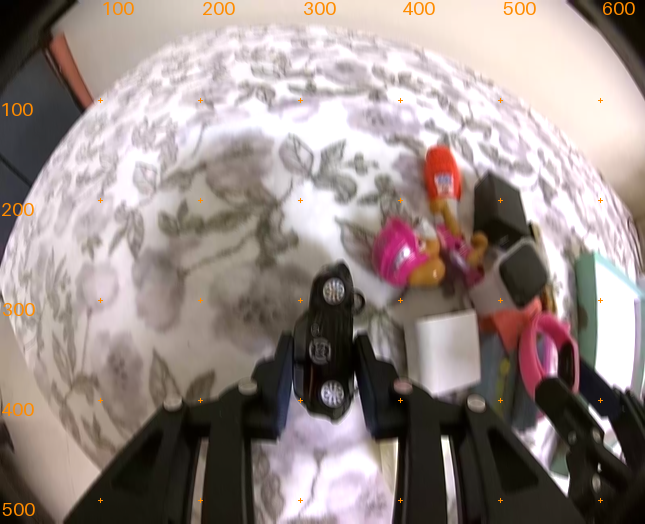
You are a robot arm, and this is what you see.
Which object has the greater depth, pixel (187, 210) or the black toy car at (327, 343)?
Pixel (187, 210)
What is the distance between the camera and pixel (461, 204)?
About 169 millimeters
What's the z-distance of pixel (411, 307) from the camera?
About 147 millimeters
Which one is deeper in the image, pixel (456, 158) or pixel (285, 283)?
Pixel (456, 158)
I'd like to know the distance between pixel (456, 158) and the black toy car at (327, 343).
About 201 millimeters
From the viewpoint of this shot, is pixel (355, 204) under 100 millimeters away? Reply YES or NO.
NO
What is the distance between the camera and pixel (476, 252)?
About 135 millimeters
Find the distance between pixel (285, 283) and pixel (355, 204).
About 72 millimeters
